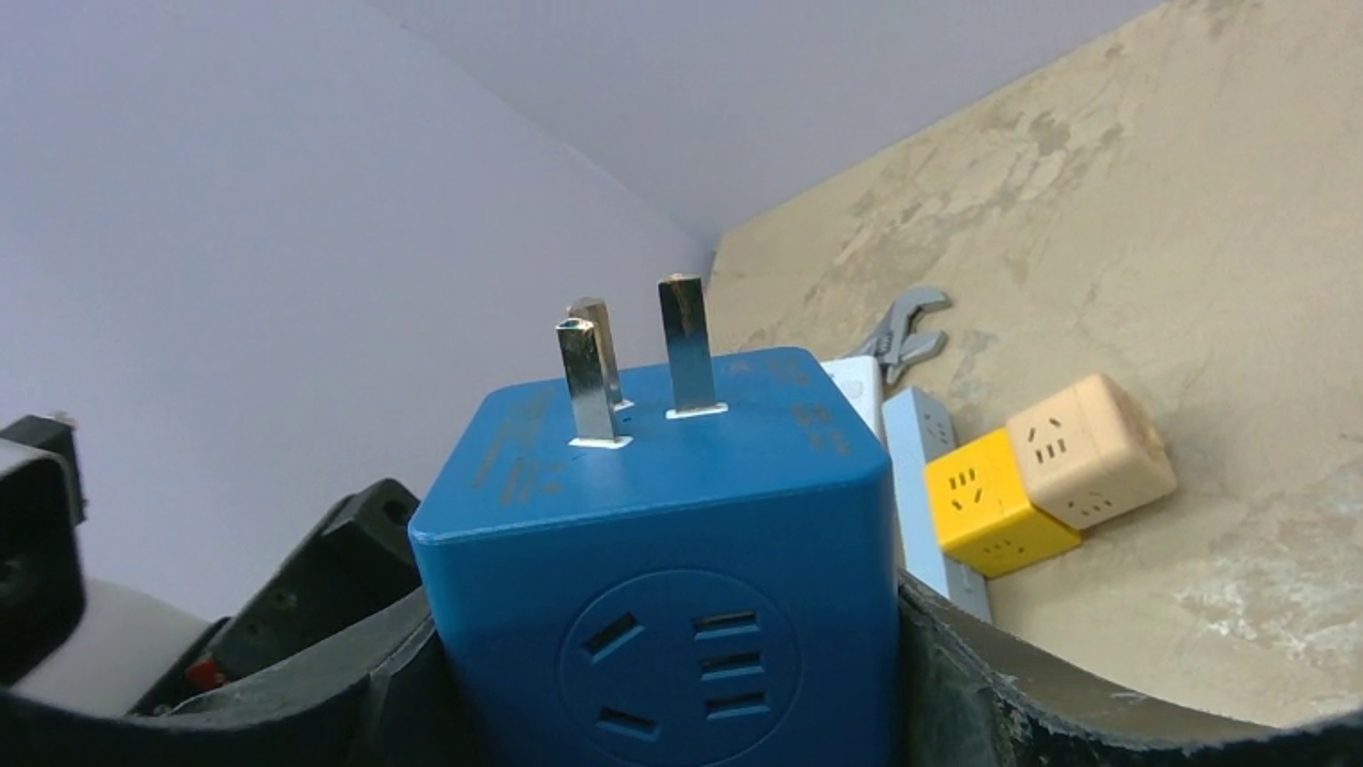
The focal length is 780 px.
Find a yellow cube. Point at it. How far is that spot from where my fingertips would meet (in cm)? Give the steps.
Where the fingertips would meet: pixel (689, 577), depth ≈ 14.8 cm
Yellow cube: pixel (998, 535), depth ≈ 42.8 cm
Ahead = object depth - fingertip depth = 42.8 - 14.8 = 28.0 cm
Right of the fingertips ≈ 16.7 cm
Down from the fingertips ≈ 2.7 cm
Distance = sqrt(ahead^2 + right^2 + down^2) = sqrt(28.0^2 + 16.7^2 + 2.7^2) = 32.7 cm
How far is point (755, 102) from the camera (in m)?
0.716
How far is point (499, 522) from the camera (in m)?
0.090
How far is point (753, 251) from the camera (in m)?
0.836
